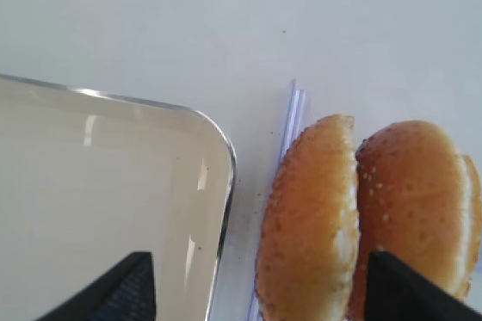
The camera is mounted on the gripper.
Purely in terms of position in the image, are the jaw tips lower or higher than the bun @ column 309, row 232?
lower
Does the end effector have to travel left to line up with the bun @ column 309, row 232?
no
